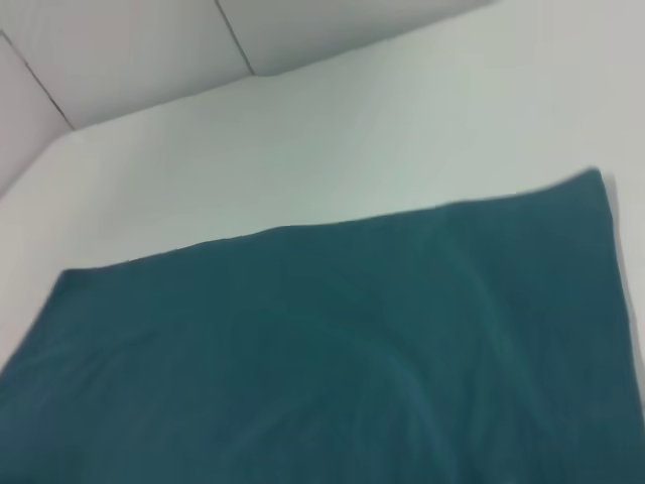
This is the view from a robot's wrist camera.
- Report the depth value at the wall panel located at (131,49). Measure in centimetres. Round it. Leave out the unit.
= 95
- farther from camera: the point at (130,269) or the point at (37,39)?
= point at (37,39)
- Farther one, the point at (292,288) or the point at (282,166)?
= point at (282,166)
- Judge whether the point at (300,369) lies more than 25 centimeters away from the camera.
= yes
- Estimate the camera's range to the point at (438,96). Measure in centimetres. Round it. Leave out the unit.
= 65
- Depth to the point at (247,225), please. Measure in centimetres. Round it. Leave out the unit.
= 60
- Judging from the image, how far is the point at (282,166) from the point at (300,369) in centimetres? Round it. Leave out the unit.
= 30
